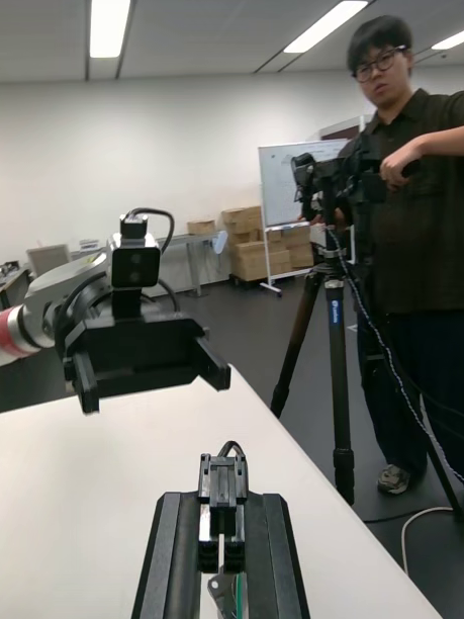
1. What's the camera's distance to point (322, 398)?
2.47 m
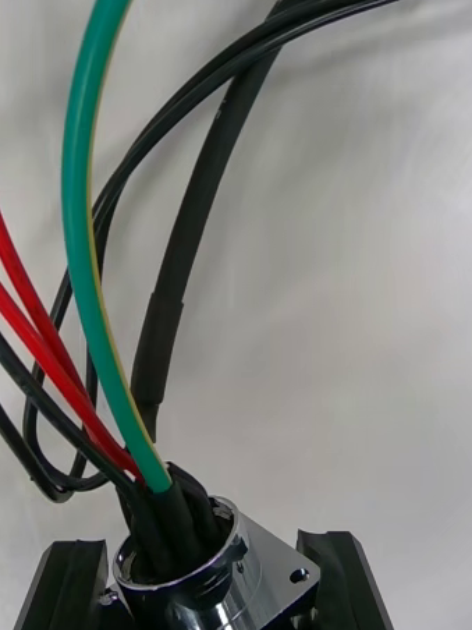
2. What's the camera's distance to point (320, 233)?
0.13 m
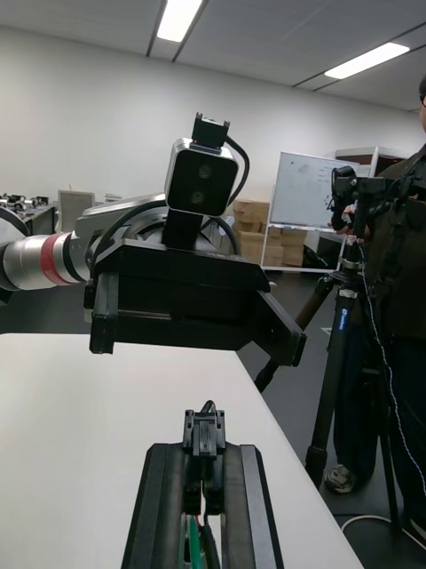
3. What's the camera's distance to point (17, 427)?
0.68 m
